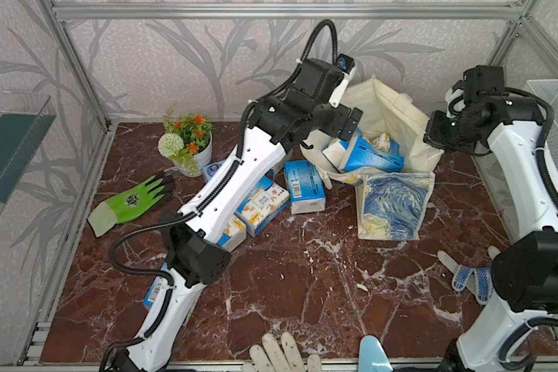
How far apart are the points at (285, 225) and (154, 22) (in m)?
0.641
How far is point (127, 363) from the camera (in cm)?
64.7
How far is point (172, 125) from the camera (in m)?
1.008
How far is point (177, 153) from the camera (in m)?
0.972
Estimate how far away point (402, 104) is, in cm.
88.5
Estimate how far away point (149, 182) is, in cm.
105.6
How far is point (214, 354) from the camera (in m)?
0.798
